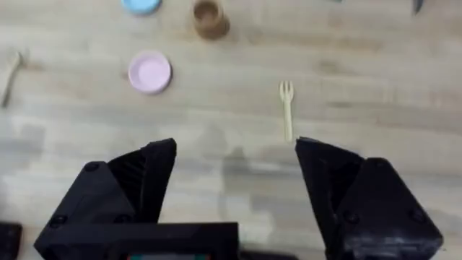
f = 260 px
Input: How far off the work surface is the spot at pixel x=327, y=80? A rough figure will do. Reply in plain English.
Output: Measured up from the work surface, the spot at pixel x=327, y=80 is at 0 cm.
